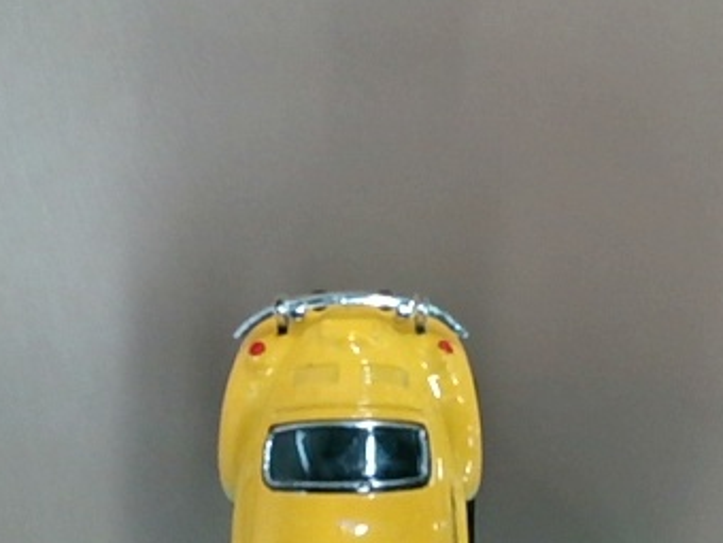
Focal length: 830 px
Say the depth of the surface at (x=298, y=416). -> It's about 13.6 cm away.
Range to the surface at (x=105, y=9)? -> The depth is 28.3 cm.
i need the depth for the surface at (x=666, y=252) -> Estimated at 33.7 cm.
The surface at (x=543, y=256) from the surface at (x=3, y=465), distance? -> Straight line: 21.1 cm.
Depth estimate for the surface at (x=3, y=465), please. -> 28.4 cm or so.
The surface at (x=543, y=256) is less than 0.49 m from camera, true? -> yep
